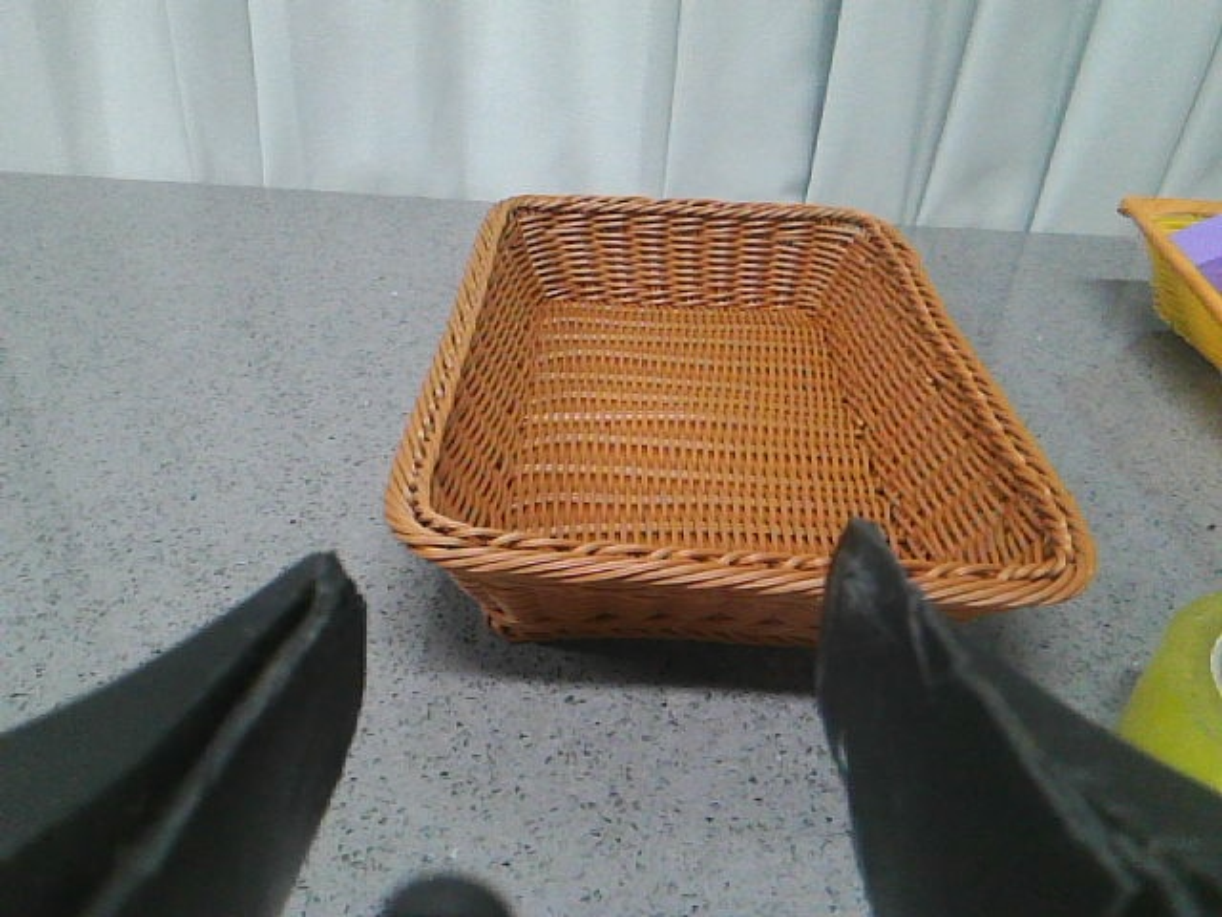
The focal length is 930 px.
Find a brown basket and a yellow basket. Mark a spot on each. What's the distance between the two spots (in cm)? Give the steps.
Brown basket: pixel (673, 386), depth ≈ 50.0 cm
Yellow basket: pixel (1186, 297), depth ≈ 54.8 cm
Gap across the image ≈ 30.6 cm
Depth gap = 54.8 - 50.0 = 4.8 cm
Distance = sqrt(gap across the image^2 + depth gap^2) = sqrt(30.6^2 + 4.8^2) = 31.0 cm
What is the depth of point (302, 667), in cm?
9.2
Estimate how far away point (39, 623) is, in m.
0.348
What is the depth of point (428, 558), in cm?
29.5
